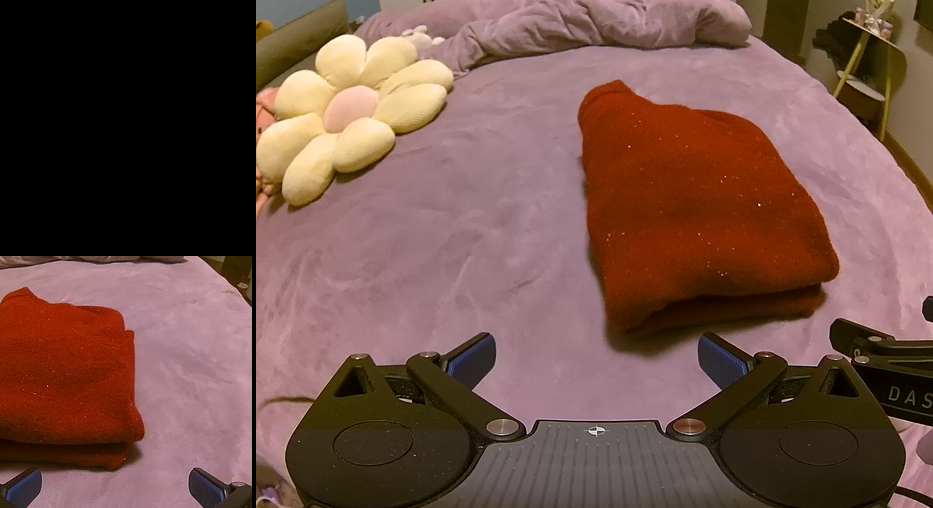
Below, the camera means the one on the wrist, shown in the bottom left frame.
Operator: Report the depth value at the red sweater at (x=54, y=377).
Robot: Its depth is about 9.9 in.
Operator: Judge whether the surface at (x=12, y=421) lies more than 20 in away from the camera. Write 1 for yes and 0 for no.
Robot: 0
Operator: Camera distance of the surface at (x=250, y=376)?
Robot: 15.4 in.
